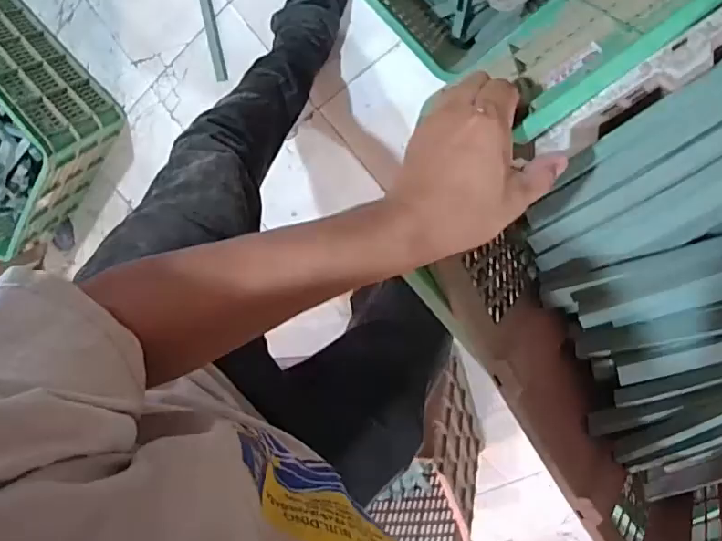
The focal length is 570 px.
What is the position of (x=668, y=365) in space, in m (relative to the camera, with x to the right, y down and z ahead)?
(0.282, 0.099, 0.466)

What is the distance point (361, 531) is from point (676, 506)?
43.0cm

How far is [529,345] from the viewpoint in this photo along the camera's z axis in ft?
1.61

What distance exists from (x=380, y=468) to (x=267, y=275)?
13.64 inches

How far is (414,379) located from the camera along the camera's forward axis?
679 millimetres

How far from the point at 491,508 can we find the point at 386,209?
5.594ft

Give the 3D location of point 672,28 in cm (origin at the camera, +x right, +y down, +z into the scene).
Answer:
(21.2, -15.7, 31.3)

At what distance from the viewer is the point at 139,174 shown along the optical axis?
132.1 centimetres

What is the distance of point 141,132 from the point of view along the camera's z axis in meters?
1.26

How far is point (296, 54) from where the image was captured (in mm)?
950

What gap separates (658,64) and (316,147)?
0.92 meters

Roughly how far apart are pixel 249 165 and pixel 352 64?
1.381ft

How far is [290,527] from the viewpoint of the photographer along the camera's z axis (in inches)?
10.98

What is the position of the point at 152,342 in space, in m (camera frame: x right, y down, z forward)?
(-0.121, 0.045, 0.313)

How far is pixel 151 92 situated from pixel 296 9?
0.45 metres

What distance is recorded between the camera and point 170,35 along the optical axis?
1120mm

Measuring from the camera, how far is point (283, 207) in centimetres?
126.9

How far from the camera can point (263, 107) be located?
84.4cm
